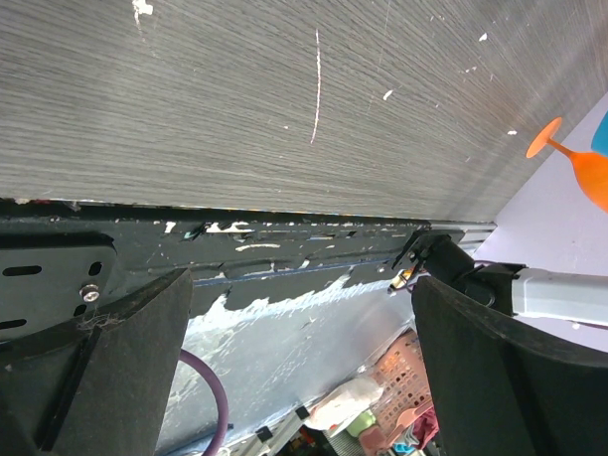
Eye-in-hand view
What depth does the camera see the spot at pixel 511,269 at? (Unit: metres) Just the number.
0.530
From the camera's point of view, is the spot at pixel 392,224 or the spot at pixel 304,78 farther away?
spot at pixel 392,224
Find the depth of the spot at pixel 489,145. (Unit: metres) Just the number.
0.491
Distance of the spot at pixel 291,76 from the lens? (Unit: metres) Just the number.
0.225
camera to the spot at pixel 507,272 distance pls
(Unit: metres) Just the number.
0.520
